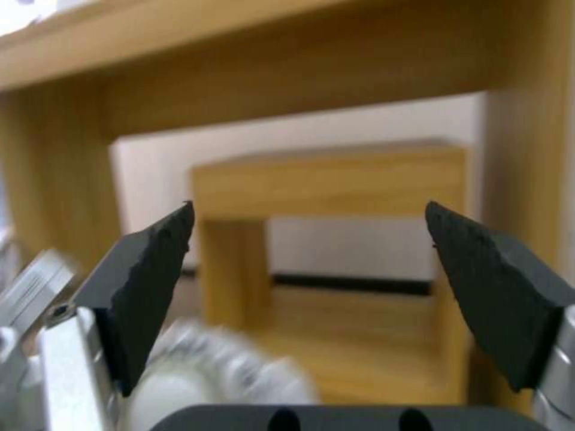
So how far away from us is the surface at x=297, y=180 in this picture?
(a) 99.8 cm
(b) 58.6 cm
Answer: b
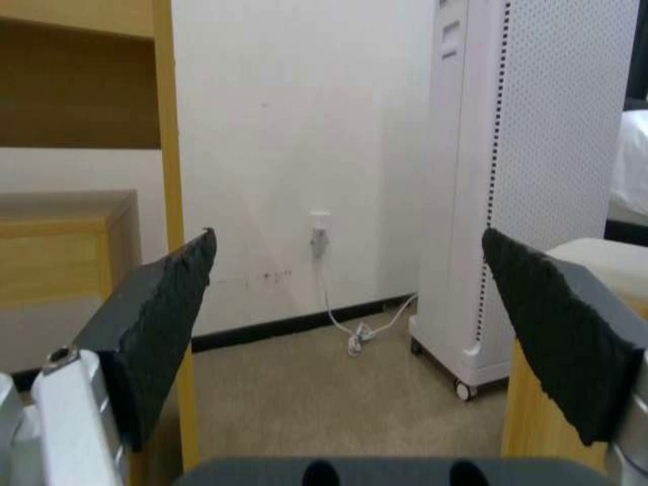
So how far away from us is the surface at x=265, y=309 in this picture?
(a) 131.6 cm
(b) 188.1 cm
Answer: a
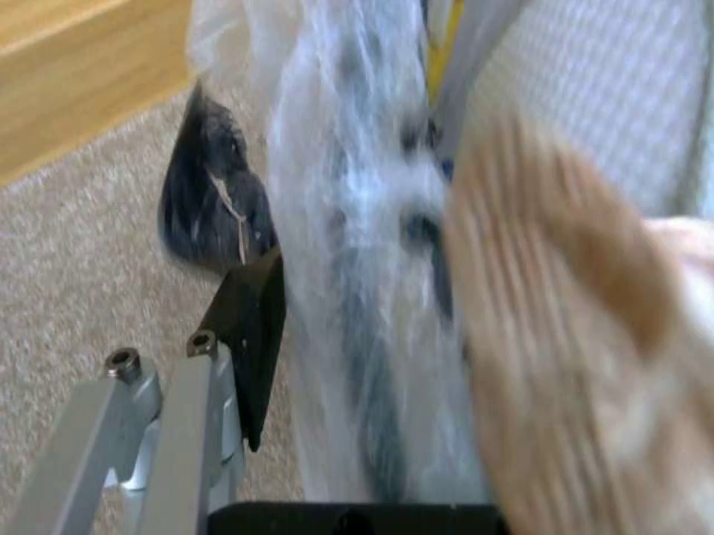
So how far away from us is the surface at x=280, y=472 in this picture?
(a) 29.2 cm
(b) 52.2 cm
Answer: a
